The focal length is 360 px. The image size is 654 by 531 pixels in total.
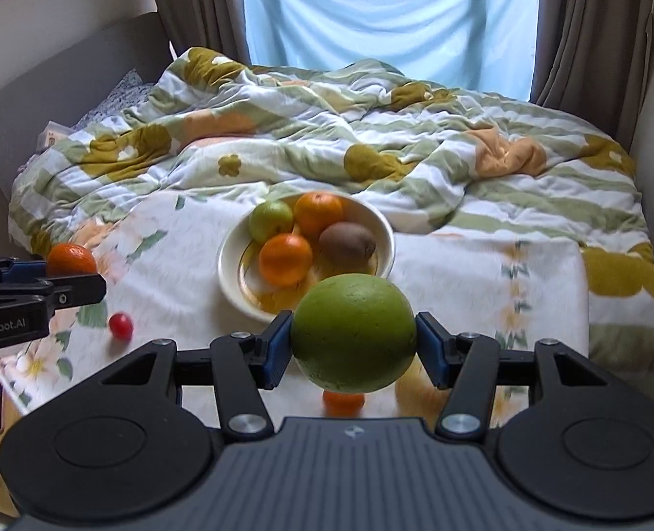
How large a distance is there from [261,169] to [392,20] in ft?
3.07

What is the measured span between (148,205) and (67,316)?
0.22 metres

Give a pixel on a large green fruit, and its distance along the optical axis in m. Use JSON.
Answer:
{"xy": [354, 333], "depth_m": 0.114}

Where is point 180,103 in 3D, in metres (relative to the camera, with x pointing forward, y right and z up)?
(1.075, -0.507, 0.536)

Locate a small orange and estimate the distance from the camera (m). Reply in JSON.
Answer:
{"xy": [343, 402], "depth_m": 0.281}

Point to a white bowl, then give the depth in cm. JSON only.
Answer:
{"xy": [231, 269], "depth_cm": 39.3}

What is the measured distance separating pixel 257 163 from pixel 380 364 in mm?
801

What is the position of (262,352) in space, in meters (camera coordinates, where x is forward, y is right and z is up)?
(0.104, -0.019, -0.026)

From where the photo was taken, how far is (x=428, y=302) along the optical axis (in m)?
0.36

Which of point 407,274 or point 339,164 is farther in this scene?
point 339,164

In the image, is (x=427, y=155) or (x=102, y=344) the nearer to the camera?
(x=102, y=344)

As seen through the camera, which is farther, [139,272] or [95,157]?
[95,157]

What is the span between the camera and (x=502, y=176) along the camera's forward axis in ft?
2.54

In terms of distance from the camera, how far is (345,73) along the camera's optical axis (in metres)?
1.18

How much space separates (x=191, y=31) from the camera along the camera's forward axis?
4.332 feet

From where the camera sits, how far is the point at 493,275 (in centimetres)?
37.3

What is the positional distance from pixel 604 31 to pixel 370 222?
1194 mm

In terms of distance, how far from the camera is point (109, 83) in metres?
1.19

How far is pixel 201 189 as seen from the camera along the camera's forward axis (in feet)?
2.76

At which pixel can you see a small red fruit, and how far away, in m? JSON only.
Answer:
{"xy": [120, 325], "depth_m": 0.353}

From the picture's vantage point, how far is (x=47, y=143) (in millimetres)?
903
